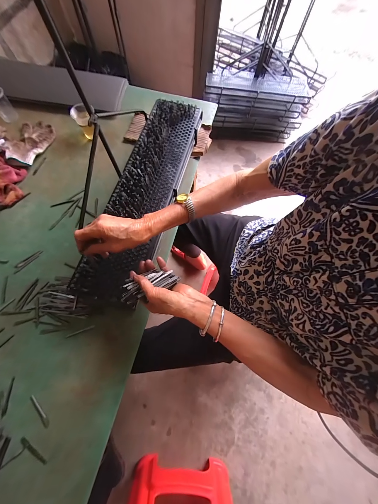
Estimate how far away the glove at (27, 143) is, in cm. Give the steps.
Edge pixels: (8, 160), (48, 124)
Real size ≈ 16.6 cm
Size in the image = √((48 - 8)² + (160 - 124)²) = 54 px
Focal length ≈ 190 px
Distance from the camera = focal length × real size / size in the image = 190 × 16.6 / 54 = 58.4 cm
